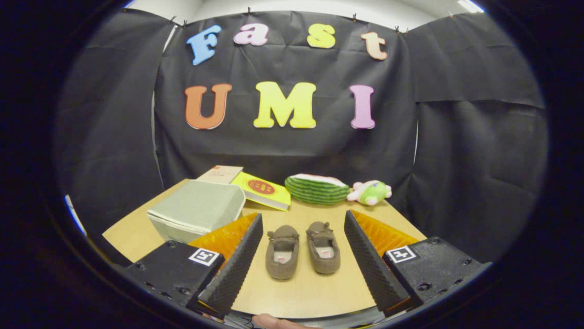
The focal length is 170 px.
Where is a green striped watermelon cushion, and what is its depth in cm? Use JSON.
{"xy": [316, 189], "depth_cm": 71.5}
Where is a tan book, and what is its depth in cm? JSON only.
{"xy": [220, 173], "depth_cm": 77.0}
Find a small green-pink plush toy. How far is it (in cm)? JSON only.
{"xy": [371, 192], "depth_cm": 68.0}
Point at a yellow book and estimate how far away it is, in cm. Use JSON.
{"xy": [262, 190], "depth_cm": 71.8}
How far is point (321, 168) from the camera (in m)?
1.03
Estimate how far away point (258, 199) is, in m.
0.67
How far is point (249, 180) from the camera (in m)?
0.77
